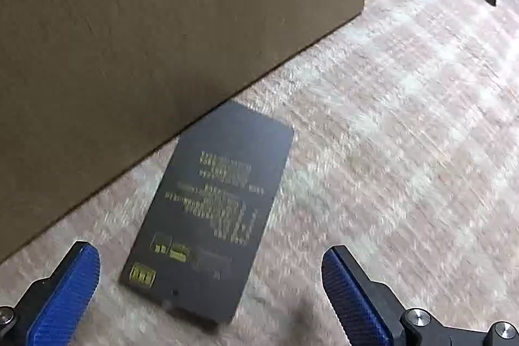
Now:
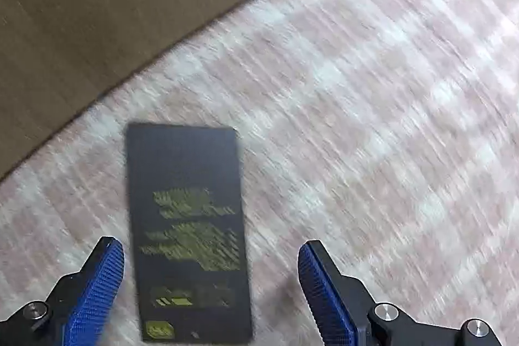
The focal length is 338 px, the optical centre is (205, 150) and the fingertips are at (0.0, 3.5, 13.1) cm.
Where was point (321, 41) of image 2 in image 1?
[400, 58]
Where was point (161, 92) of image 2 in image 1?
[287, 93]
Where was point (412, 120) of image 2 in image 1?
[472, 115]
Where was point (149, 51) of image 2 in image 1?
[275, 60]
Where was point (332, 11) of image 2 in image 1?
[401, 36]
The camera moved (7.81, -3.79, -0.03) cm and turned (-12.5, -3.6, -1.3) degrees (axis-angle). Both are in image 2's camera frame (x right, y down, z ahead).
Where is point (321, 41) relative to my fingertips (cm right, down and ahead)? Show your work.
Same point in image 1: (400, 58)
Lens distortion: too large to triangulate
Estimated depth ≈ 16.0 cm
Right of the camera ≈ 6.0 cm
Down from the camera ≈ -5.6 cm
Offset = (right, down, depth) − fingertips = (6.0, -5.6, 16.0) − (0.0, 3.5, 13.1) = (6.0, -9.1, 2.9) cm
If I closed now, would that point be between the fingertips? no
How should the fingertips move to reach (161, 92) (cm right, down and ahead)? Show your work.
Same point in image 1: (287, 93)
Lens distortion: small
With the camera's turn undone = (287, 93) rotated by (12.5, 3.6, 1.3) degrees = (318, 13)
Shift in x = 318 − 161 = 157 px
Pixels from centre = 318 − 205 = 113 px
Depth = (focal length × move right − pixels from centre × move ahead) / shift = (338 × 7.81 − 113 × (-0.03)) / 157 = (2639.78 − (-3.39)) / 157 = 2643.17 / 157 = 16.8 cm
Right of the camera = (x − centre x) × depth / focal length = (161 − 205) × 16.8 / 338 = -2.2 cm
Down from the camera = (y − centre y) × depth / focal length = (92 − 150) × 16.8 / 338 = -2.9 cm
Offset = (right, down, depth) − fingertips = (-2.2, -2.9, 16.8) − (0.0, 3.5, 13.1) = (-2.2, -6.4, 3.7) cm
If I closed now, would that point be between the fingertips? no
